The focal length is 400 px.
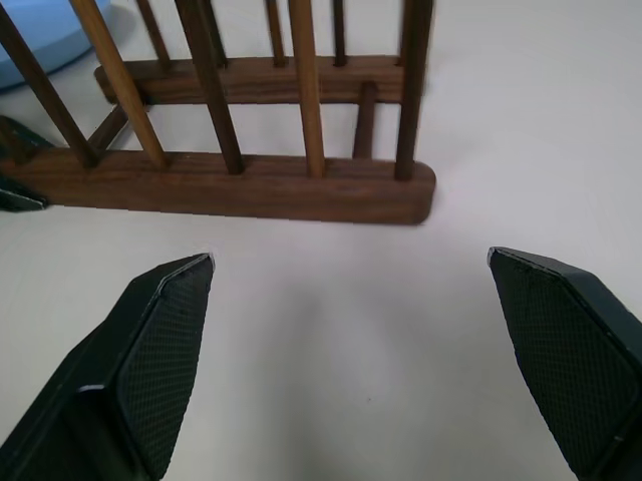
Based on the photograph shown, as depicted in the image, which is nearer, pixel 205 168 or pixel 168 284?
pixel 168 284

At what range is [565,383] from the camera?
71 millimetres

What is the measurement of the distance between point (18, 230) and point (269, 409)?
0.17m

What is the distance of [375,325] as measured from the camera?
0.15 metres

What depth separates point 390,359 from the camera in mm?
142

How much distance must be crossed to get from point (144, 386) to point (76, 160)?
183 mm

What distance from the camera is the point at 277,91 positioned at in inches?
10.00

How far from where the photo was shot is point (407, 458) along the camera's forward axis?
0.12 meters

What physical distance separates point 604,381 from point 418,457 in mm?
73

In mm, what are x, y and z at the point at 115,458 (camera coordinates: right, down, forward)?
(-31, 34, 60)

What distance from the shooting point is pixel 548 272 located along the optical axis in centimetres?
7.7

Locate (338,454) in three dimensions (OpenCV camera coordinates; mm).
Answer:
(7, 68, 125)

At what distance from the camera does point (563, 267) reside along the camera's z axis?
0.257 ft

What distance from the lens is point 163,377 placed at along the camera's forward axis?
0.07 metres

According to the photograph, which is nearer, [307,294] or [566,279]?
[566,279]

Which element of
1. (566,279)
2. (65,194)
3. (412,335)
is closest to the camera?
(566,279)

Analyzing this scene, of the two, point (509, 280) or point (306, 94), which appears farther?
point (306, 94)

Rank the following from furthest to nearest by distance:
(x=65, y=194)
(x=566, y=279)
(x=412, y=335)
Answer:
(x=65, y=194), (x=412, y=335), (x=566, y=279)

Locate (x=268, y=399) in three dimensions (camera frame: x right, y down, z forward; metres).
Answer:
(-0.016, 0.055, 0.137)

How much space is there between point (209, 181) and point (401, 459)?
13.7 centimetres

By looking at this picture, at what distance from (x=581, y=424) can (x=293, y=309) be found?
10.7cm

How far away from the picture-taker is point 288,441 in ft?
0.42
